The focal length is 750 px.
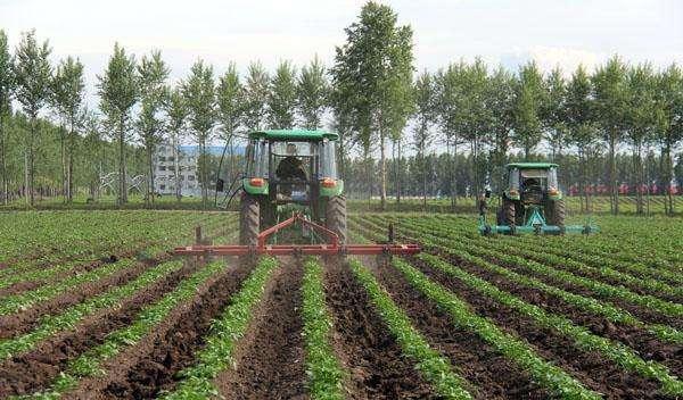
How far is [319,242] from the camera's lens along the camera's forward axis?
20.0 metres

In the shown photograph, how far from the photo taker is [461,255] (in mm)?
20906

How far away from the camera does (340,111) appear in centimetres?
6047

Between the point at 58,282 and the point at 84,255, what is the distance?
6.02 m

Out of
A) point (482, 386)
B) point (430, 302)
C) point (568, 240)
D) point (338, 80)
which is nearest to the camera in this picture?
point (482, 386)

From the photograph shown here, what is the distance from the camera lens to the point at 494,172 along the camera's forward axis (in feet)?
209

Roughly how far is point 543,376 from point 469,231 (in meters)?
23.8

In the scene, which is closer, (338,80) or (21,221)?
(21,221)

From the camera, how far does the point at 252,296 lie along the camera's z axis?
42.4ft

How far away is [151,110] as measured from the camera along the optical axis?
63.0 meters

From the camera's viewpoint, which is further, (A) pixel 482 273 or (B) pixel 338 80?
(B) pixel 338 80

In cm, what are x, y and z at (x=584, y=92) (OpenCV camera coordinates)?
(1862, -824, 5766)

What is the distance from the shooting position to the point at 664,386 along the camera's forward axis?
24.6 feet

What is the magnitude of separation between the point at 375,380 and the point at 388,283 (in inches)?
293

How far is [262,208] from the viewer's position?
1952cm

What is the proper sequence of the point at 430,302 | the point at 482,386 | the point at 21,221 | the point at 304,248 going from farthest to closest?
1. the point at 21,221
2. the point at 304,248
3. the point at 430,302
4. the point at 482,386

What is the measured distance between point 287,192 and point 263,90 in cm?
4856

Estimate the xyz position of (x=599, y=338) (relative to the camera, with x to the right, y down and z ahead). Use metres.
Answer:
(3.33, 1.79, 9.73)

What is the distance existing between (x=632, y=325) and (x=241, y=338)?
5.59 m

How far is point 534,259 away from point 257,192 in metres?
7.65

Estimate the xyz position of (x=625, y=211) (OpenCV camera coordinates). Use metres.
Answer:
(21.87, 0.92, 57.97)

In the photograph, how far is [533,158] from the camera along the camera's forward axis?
2606 inches
